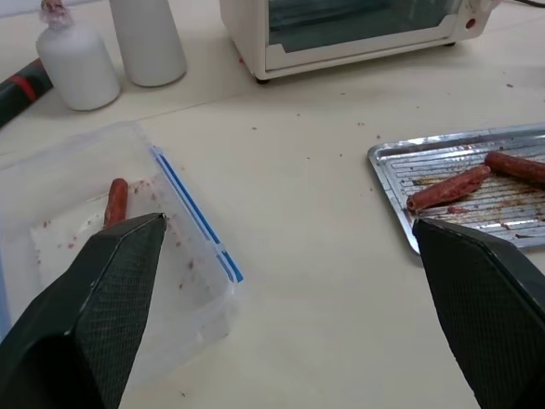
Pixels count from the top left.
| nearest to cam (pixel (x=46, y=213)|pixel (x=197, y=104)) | Pixel (x=46, y=213) |
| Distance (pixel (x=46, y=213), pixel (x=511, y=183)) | 41.4 cm |
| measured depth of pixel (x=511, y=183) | 32.5 cm |
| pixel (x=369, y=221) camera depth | 32.1 cm |
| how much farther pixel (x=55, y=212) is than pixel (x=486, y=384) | 25.4 cm |
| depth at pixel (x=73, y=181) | 33.5 cm |
